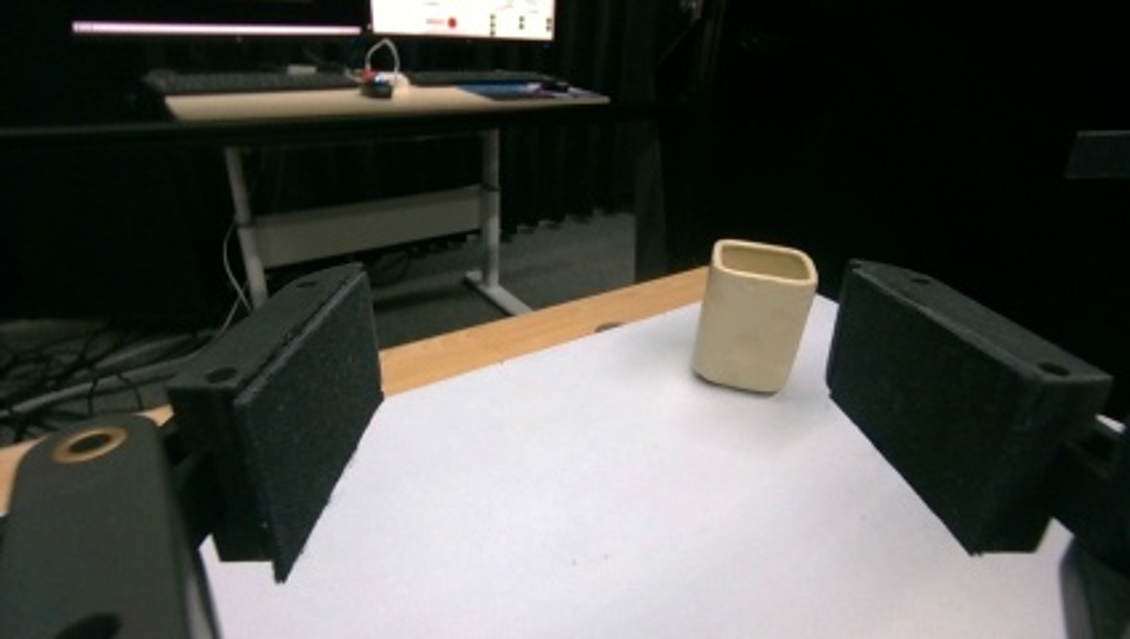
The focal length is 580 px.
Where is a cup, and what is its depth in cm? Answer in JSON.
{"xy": [750, 312], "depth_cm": 45.5}
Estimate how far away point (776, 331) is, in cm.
45.6
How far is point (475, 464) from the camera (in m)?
0.398
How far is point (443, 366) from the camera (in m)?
0.533
